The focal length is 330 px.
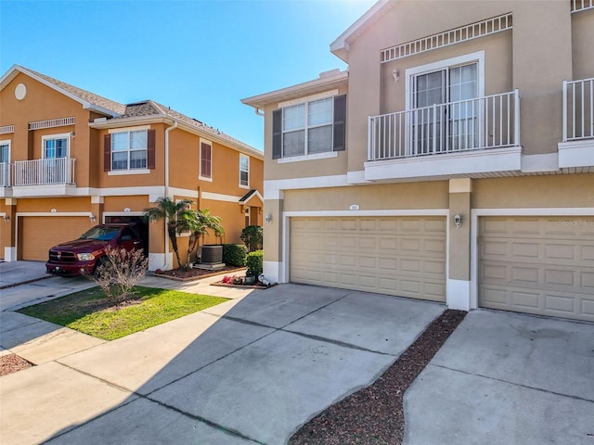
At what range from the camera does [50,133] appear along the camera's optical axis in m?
14.9

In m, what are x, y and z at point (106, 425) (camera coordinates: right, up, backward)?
(-2.10, -2.24, -3.65)

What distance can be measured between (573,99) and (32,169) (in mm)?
19192

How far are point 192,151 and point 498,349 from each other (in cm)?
1307

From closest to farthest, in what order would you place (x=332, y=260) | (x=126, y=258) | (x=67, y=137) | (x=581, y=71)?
(x=581, y=71) → (x=332, y=260) → (x=126, y=258) → (x=67, y=137)

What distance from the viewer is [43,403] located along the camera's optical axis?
4.13m

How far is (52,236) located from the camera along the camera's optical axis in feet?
50.8

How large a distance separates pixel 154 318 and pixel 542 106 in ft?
30.3

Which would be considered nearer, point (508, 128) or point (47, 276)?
point (508, 128)

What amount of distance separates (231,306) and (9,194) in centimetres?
1398

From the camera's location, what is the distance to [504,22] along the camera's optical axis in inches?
285

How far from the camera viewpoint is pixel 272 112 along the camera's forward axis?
10.8 meters

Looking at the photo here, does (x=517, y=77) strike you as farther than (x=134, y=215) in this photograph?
No

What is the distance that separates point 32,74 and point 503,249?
19701 mm

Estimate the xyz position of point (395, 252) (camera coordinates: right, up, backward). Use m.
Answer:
(2.63, -0.80, -8.84)

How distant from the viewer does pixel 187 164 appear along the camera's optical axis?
46.4ft

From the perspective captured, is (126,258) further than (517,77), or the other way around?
(126,258)

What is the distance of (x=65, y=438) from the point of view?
3.45 m

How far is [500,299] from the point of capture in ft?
24.7

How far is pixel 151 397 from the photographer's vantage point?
13.9 ft

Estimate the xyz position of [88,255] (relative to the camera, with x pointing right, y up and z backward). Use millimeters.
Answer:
(-6765, -1070, -10766)

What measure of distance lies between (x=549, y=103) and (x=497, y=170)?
1.63 metres

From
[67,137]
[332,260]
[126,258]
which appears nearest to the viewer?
[332,260]
